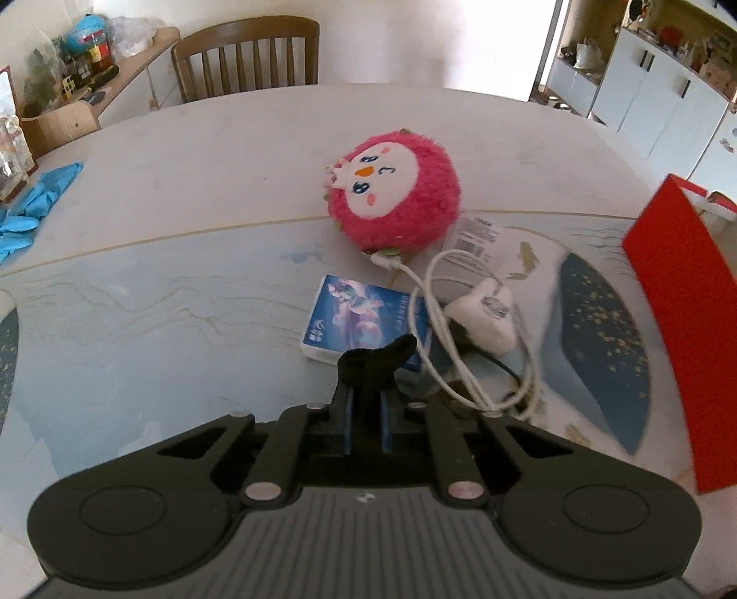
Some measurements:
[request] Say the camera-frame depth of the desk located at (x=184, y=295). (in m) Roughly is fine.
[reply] 0.24 m
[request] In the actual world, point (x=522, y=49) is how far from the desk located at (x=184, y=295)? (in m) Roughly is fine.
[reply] 1.37 m
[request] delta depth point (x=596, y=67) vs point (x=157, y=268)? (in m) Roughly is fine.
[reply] 1.47 m
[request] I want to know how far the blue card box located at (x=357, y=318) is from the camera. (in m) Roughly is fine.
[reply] 0.21 m
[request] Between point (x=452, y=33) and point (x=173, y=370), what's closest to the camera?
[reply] Point (x=173, y=370)
